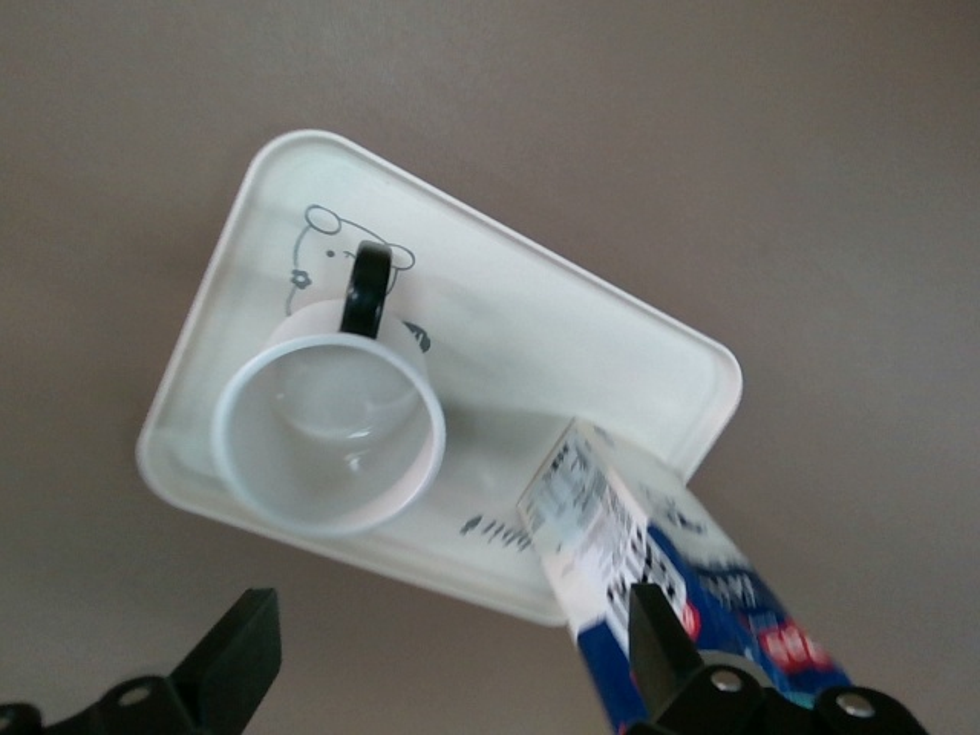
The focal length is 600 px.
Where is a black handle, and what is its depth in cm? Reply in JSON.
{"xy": [372, 261], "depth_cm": 26.4}
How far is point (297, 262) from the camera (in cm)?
31.1
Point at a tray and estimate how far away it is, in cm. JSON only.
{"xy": [532, 343], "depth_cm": 35.0}
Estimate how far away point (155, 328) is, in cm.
31.0
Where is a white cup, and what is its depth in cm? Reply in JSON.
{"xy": [328, 429], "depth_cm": 34.5}
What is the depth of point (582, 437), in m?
0.355
